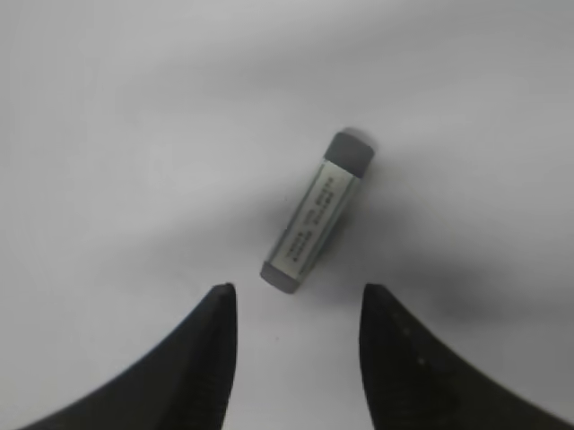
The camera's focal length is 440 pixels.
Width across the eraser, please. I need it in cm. approximately 1.5 centimetres
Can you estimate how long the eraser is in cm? approximately 6.3 centimetres
